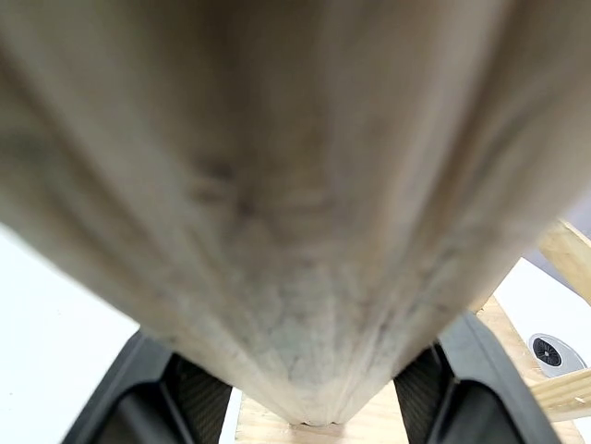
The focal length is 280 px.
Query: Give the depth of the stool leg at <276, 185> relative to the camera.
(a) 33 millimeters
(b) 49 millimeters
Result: b
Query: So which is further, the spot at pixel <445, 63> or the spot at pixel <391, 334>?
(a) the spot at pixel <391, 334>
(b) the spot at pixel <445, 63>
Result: a
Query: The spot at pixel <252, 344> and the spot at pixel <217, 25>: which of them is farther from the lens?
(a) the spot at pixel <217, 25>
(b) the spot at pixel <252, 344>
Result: b
